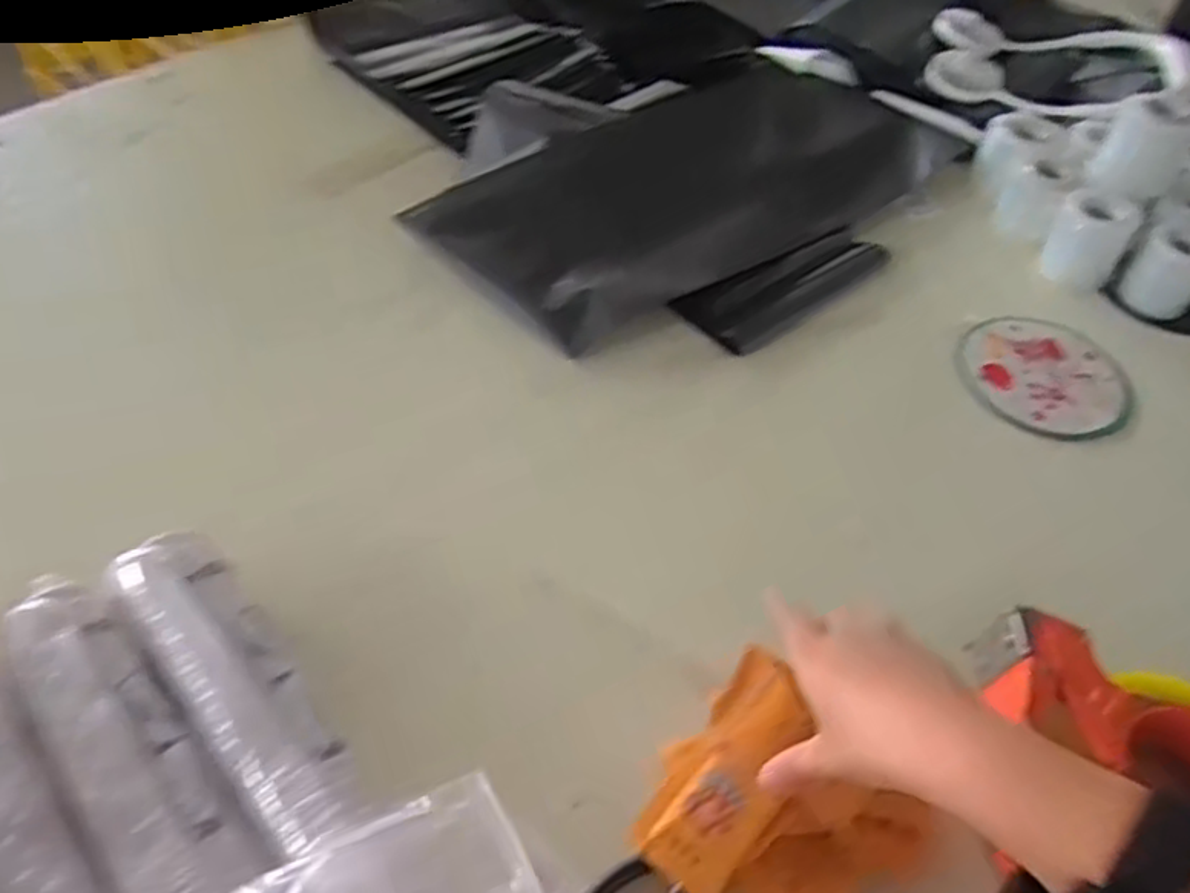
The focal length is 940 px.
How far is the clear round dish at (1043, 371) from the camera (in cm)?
77.2
